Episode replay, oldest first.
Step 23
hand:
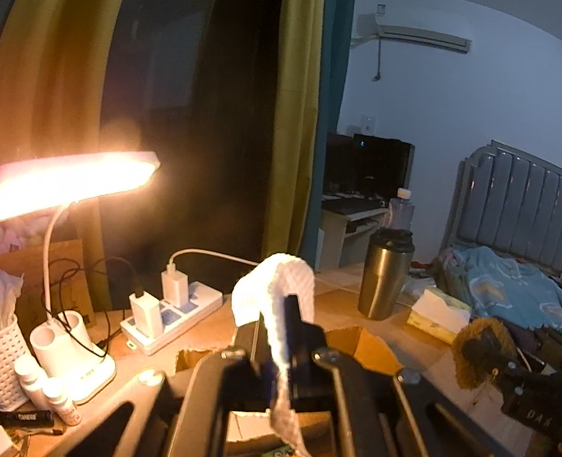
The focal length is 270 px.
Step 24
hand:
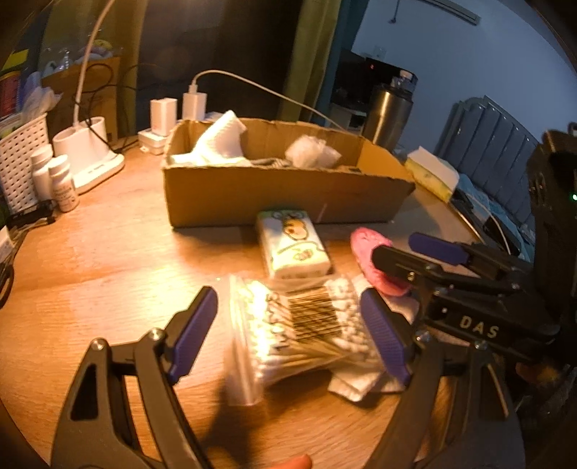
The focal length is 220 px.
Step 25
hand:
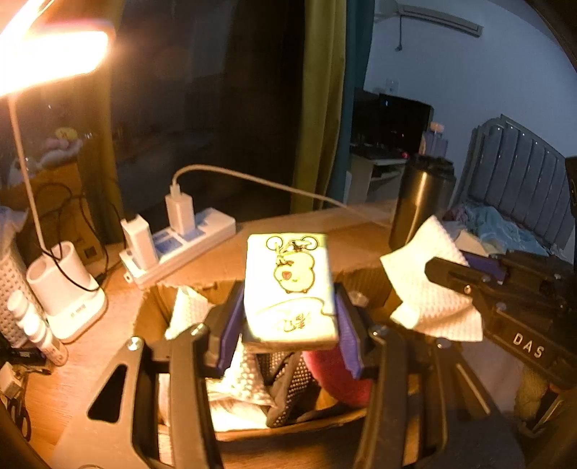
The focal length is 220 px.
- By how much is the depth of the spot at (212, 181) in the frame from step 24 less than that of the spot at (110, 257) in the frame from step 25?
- 0.119 meters
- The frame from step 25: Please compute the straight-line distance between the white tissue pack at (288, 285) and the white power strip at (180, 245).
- Approximately 0.235 meters
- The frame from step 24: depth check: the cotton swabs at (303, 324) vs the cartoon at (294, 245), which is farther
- The cartoon
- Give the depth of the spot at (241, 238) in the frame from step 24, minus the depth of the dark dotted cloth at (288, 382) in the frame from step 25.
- 0.059 meters
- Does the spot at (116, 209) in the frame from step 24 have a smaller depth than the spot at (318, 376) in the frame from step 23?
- No
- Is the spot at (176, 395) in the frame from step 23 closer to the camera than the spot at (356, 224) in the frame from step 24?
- Yes
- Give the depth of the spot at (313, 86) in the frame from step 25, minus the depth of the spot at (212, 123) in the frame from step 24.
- 0.441 meters
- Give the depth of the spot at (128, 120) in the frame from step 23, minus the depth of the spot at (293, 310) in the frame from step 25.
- 0.499 meters
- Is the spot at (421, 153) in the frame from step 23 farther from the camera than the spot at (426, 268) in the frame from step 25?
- Yes
